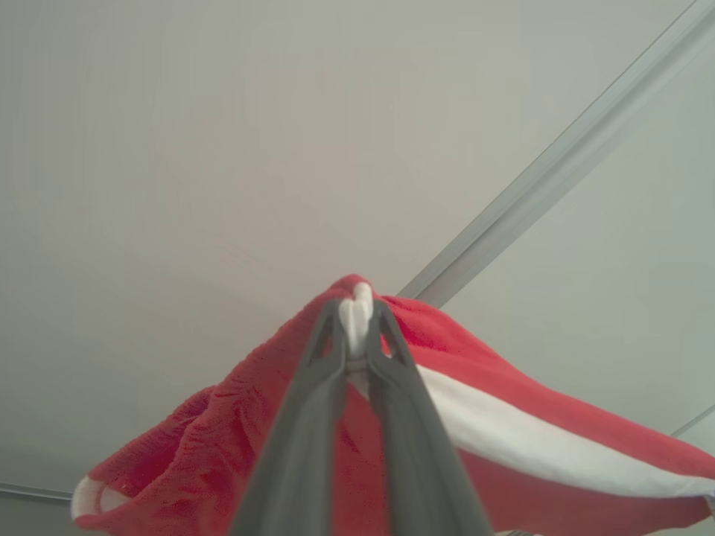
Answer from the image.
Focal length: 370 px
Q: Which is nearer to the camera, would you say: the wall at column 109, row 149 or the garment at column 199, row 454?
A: It's the garment.
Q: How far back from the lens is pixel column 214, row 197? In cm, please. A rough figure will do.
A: That's 30 cm.
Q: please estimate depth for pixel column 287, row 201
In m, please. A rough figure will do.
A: Close to 0.32 m.
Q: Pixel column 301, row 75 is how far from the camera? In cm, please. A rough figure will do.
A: 26 cm, roughly.
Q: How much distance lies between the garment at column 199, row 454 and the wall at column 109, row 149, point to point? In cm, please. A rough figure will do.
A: They're about 23 cm apart.
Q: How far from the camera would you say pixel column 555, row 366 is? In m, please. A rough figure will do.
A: I'd say 0.59 m.
